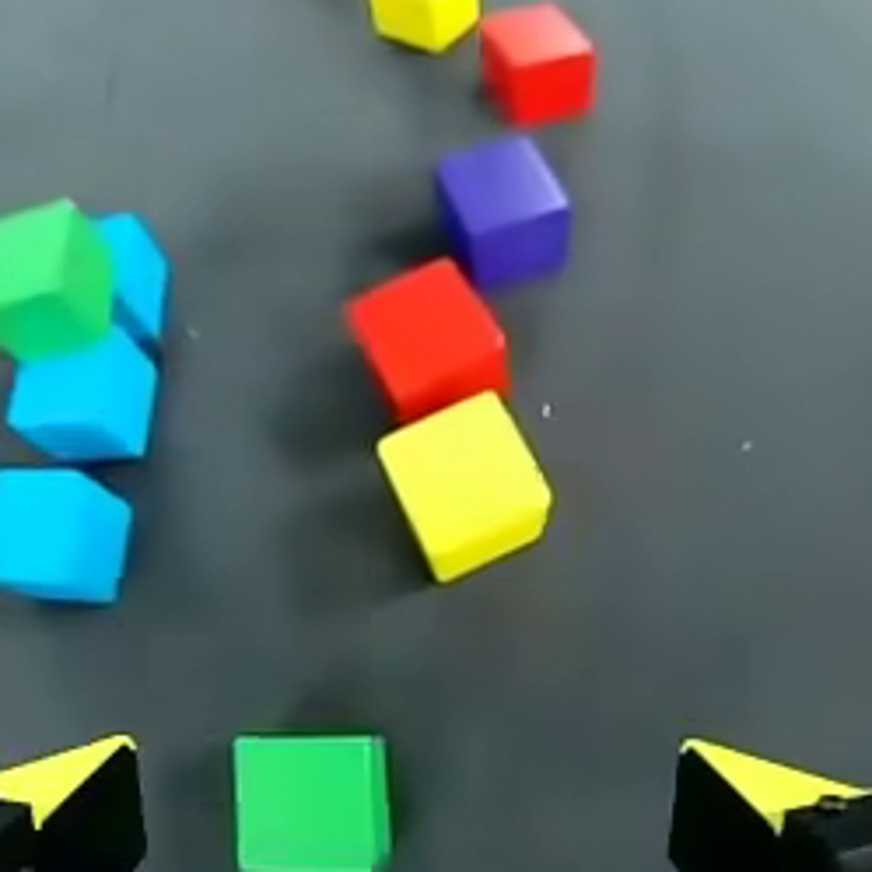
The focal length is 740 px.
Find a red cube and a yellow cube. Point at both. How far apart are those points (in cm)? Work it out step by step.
Red cube: pixel (428, 341), depth ≈ 17.7 cm
Yellow cube: pixel (460, 467), depth ≈ 16.5 cm
Gap across the image ≈ 3.2 cm
Depth gap = 17.7 - 16.5 = 1.2 cm
Straight-line distance = √(gap across the image² + depth gap²) = √(3.2² + 1.2²) = 3.4 cm
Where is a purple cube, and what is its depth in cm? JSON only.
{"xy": [506, 211], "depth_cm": 18.7}
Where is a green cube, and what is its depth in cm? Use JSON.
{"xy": [313, 789], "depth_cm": 14.6}
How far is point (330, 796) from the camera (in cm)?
14.5
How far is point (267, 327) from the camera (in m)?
0.219
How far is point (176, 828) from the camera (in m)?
0.173
